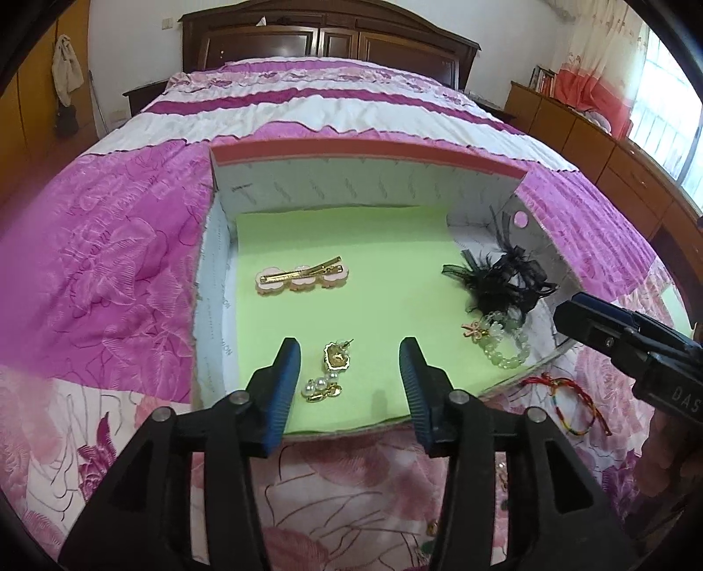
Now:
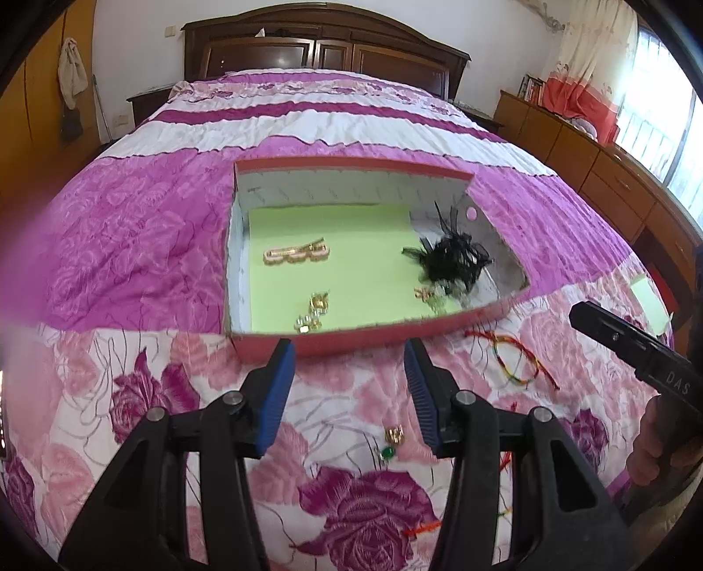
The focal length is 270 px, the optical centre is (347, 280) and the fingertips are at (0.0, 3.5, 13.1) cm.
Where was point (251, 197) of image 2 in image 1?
[238, 198]
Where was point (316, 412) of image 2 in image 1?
[338, 515]
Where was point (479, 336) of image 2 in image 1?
[536, 383]
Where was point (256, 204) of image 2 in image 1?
[245, 207]
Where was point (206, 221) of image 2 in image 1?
[184, 231]
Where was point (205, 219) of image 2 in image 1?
[183, 228]
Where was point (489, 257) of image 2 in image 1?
[548, 277]
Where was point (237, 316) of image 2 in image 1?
[220, 373]
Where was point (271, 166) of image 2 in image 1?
[263, 154]
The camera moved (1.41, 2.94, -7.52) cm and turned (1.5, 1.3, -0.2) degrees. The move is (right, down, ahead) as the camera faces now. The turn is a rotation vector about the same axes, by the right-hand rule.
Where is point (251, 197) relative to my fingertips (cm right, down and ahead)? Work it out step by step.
Match in image 1: (238, 198)
Lens distortion: small
Corrected for the turn = (238, 198) rotated by (-1.5, -1.3, 0.2) degrees = (232, 205)
Shift in x = 232 - 251 = -19 px
Pixels from centre = 232 - 347 = -115 px
Depth = (focal length * move right - pixels from centre * move ahead) / shift = (270 * 1.41 - (-115) * (-7.52)) / (-19) = (380.7 - 864.8) / (-19) = -484.1 / (-19) = 25.5 cm
Right of the camera ~ -9.7 cm
Down from the camera ~ -8.5 cm
Offset = (right, down, depth) - fingertips = (-9.7, -8.5, 25.5) - (0.0, 3.5, 13.1) = (-9.7, -12.0, 12.4) cm
Would the fingertips close on that exact spot? no
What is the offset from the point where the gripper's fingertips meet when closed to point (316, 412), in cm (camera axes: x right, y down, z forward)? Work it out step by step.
Match in image 1: (338, 515)
Lens distortion: too large to triangulate
Estimated depth ~ 17.0 cm
Right of the camera ~ -2.1 cm
Down from the camera ~ 9.1 cm
Offset = (right, down, depth) - fingertips = (-2.1, 9.1, 17.0) - (0.0, 3.5, 13.1) = (-2.1, 5.6, 3.9) cm
Would the fingertips close on that exact spot? no
